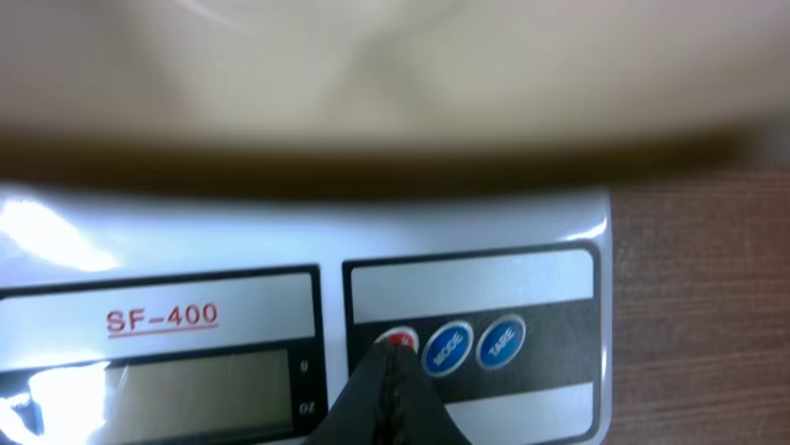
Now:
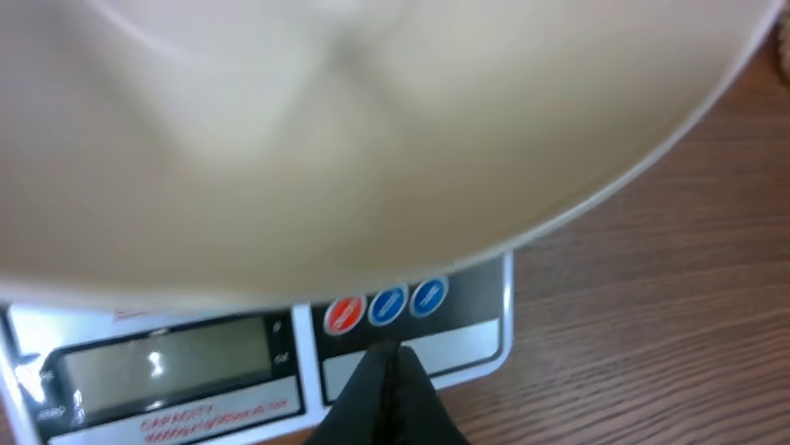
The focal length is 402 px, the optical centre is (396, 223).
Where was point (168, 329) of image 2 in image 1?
[174, 355]
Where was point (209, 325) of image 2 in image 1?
[221, 355]
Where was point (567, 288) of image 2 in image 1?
[680, 351]
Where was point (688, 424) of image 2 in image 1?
out of view
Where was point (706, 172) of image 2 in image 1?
out of view
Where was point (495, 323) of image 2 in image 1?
[589, 387]
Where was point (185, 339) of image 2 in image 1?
[191, 370]
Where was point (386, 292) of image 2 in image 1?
[446, 331]
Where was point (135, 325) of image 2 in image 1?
[134, 346]
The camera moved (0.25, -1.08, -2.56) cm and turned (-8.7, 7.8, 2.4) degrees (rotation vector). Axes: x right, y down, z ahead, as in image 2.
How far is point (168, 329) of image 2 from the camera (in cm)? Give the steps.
Same point in image 1: (174, 355)
Lens distortion: small
Corrected for the turn = (174, 355) rotated by (8.7, -7.8, -2.4) degrees = (113, 309)
Shift in x = 113 - 168 = -55 px
Pixels from centre = 113 - 396 = -283 px
Depth = (focal length × move right - pixels from centre × move ahead) / shift = (402 × 0.25 - (-283) × (-2.56)) / (-55) = (100.5 - 724.48) / (-55) = -623.98 / (-55) = 11.3 cm
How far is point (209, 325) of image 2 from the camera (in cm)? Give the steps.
Same point in image 1: (221, 355)
Lens distortion: small
Corrected for the turn = (221, 355) rotated by (8.7, -7.8, -2.4) degrees = (165, 305)
Shift in x = 165 - 209 = -44 px
Pixels from centre = 165 - 396 = -231 px
Depth = (focal length × move right - pixels from centre × move ahead) / shift = (402 × 0.25 - (-231) × (-2.56)) / (-44) = (100.5 - 591.36) / (-44) = -490.86 / (-44) = 11.2 cm
